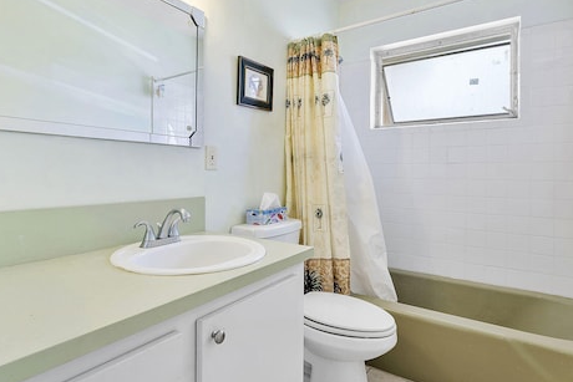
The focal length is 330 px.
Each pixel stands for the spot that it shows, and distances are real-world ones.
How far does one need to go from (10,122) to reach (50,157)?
0.48ft

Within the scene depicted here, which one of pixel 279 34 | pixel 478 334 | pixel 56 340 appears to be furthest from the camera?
pixel 279 34

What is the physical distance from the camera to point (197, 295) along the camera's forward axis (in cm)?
78

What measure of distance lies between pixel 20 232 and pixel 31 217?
0.05 meters

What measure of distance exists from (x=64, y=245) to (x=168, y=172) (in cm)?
48

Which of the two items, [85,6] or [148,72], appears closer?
[85,6]

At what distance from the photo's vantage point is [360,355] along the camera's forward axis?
1.45 metres

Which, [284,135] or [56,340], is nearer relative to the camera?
[56,340]

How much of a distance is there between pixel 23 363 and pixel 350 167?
1.77 metres

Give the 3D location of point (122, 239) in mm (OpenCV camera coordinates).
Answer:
(-602, 172, 1195)

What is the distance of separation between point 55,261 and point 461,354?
174 cm

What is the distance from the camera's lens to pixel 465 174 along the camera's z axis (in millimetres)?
2218

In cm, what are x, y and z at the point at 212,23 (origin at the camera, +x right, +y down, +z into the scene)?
(-36, -82, 152)

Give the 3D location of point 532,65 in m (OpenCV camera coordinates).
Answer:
(1.43, -0.75, 2.00)

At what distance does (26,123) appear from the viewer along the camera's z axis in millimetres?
933

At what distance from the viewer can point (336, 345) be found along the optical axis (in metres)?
1.46

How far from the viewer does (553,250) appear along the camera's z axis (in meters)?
2.03

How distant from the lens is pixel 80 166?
1.08m

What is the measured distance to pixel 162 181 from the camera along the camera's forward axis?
1.35m

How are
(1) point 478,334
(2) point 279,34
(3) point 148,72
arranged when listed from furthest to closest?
(2) point 279,34
(1) point 478,334
(3) point 148,72

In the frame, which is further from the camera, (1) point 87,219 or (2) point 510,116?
(2) point 510,116

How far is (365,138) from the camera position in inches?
100

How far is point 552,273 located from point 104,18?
2.57m
